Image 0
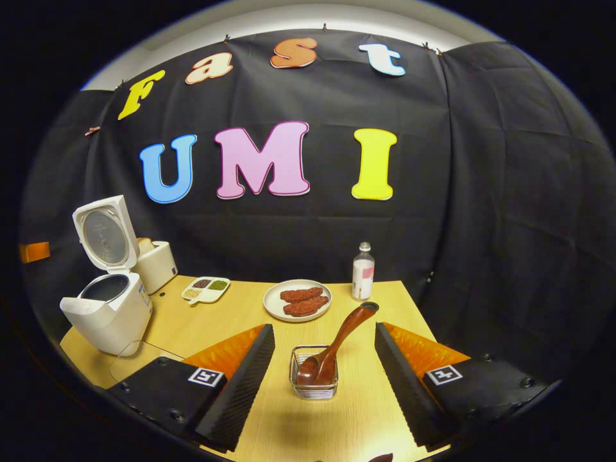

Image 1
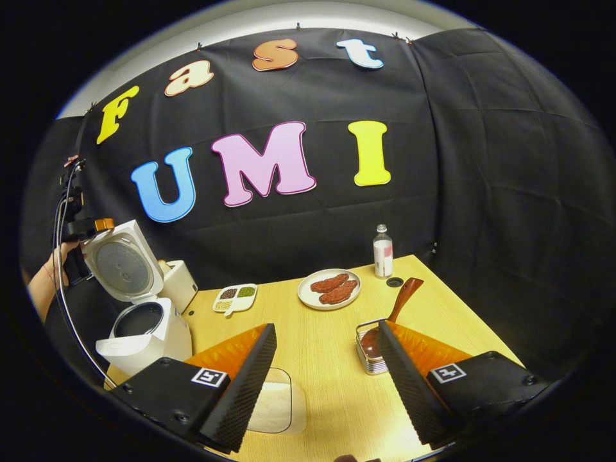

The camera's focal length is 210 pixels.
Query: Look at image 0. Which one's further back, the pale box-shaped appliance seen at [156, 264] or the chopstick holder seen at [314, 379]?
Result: The pale box-shaped appliance.
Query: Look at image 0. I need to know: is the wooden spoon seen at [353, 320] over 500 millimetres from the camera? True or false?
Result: False.
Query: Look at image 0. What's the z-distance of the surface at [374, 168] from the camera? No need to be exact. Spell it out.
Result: Six hundred ninety-one millimetres.
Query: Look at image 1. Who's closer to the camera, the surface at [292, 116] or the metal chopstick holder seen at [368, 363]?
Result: The metal chopstick holder seen at [368, 363].
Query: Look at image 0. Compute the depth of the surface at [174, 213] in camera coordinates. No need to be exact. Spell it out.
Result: Seven hundred forty-two millimetres.
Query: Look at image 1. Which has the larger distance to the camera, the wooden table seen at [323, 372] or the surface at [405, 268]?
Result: The surface at [405, 268].
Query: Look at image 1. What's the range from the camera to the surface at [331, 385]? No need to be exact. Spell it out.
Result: Two hundred eighty-eight millimetres.
